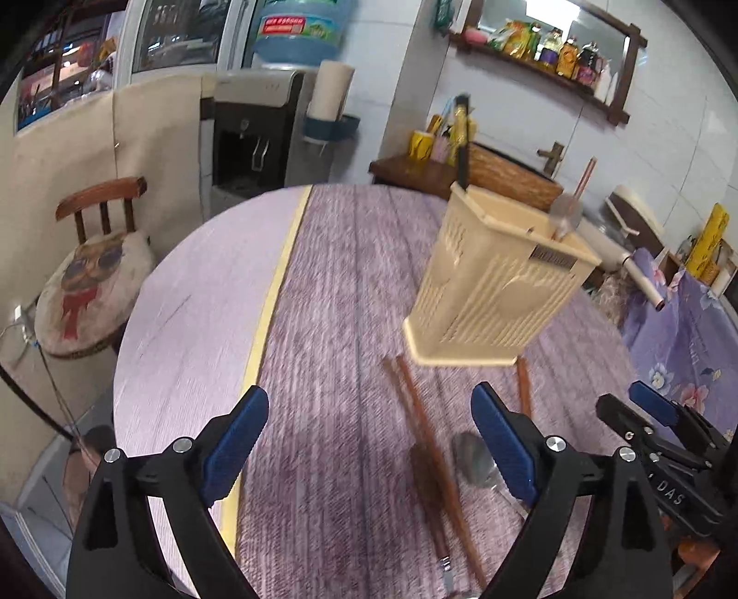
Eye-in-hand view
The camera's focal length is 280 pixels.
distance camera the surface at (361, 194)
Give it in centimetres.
Approximately 53.2 centimetres.
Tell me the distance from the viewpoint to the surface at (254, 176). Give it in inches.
29.2 inches from the camera.
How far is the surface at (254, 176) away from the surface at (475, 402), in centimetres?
Straight line: 87.1 centimetres.
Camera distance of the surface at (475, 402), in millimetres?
That's 105 millimetres.
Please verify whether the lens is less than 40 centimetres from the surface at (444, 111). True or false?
false
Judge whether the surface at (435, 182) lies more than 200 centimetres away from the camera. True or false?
false
